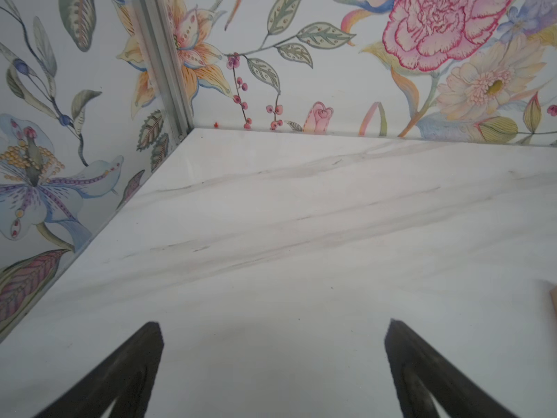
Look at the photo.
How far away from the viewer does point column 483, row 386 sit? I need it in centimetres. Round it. 16 centimetres
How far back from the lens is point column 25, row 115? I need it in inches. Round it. 9 inches
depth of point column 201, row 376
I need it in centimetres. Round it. 16 centimetres
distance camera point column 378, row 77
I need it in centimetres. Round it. 39 centimetres
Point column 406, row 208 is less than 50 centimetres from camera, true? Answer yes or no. yes
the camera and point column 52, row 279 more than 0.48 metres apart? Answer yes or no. no
